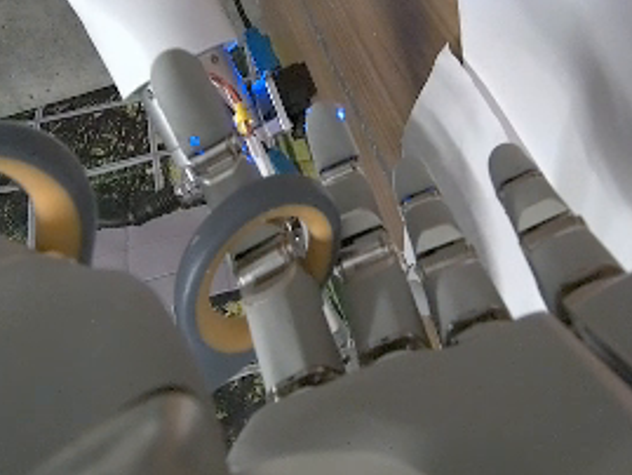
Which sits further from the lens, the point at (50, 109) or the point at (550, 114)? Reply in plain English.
That would be the point at (50, 109).

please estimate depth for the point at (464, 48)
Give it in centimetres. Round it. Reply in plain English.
Roughly 31 cm.

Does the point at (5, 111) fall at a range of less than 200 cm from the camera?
Yes

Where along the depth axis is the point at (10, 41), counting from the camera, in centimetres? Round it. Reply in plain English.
Roughly 92 cm.

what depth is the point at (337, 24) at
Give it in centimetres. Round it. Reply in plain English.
57 cm or so.

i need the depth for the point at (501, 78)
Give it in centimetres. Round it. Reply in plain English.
28 cm.

